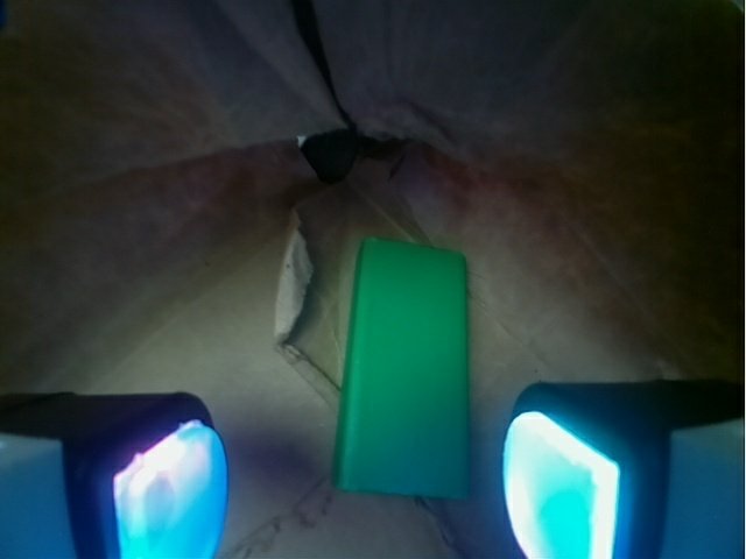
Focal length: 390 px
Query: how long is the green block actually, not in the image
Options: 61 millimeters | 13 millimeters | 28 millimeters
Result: 61 millimeters
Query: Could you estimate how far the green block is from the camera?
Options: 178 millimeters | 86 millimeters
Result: 86 millimeters
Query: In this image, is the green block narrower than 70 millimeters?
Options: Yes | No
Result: Yes
